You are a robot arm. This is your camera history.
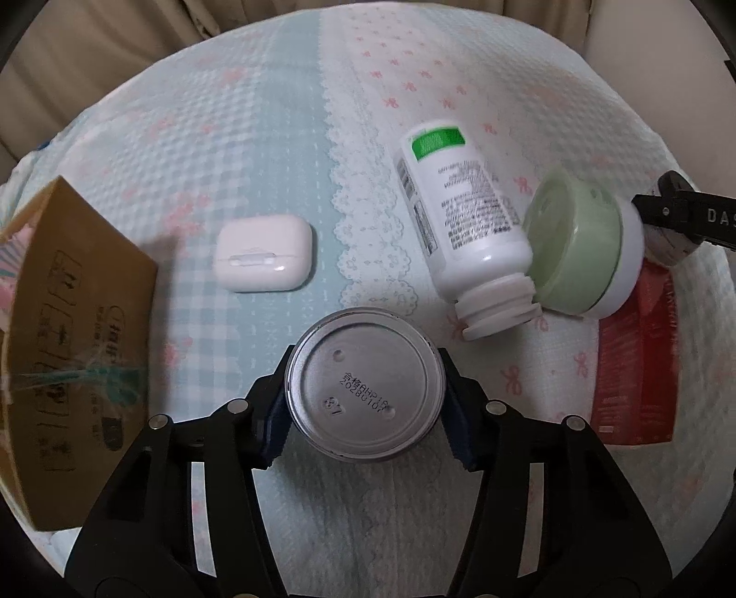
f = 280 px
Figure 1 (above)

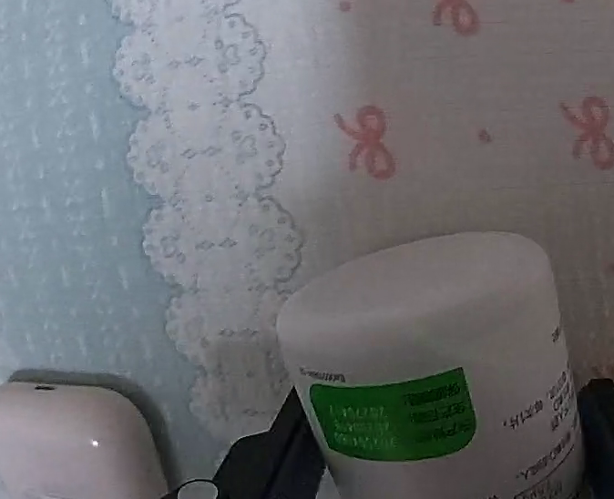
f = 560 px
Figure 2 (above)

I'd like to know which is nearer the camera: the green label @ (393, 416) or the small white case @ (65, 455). The green label
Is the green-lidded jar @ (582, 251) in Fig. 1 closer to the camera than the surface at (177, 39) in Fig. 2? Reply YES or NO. YES
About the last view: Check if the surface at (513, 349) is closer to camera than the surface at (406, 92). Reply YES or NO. YES
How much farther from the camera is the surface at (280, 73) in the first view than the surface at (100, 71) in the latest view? 11.6 centimeters
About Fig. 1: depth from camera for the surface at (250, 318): 13.7 centimeters
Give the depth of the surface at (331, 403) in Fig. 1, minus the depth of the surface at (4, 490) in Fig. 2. -5.7 centimeters
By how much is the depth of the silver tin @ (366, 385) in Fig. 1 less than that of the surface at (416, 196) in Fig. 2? 2.0 centimeters
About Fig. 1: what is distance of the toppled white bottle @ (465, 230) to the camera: 10.6 centimeters
